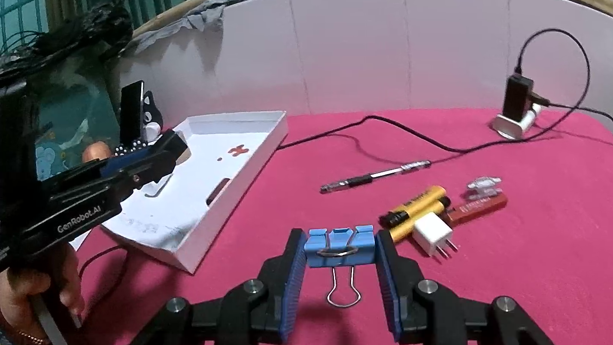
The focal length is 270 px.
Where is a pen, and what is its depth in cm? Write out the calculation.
Pixel: (405, 168)
Endpoints: (320, 190), (430, 162)
Size in pixels = √((430 − 320)² + (190 − 162)²) = 114 px
Actual size ≈ 14.9 cm
Distance from the camera = focal length × actual size / size in pixels = 270 × 14.9 / 114 = 35.3 cm
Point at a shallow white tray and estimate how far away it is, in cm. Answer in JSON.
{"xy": [167, 218], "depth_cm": 30.9}
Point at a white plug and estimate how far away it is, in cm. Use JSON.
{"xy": [432, 232], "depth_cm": 22.4}
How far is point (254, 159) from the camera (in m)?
0.351
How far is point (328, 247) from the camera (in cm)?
11.2
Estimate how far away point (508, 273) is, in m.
0.196
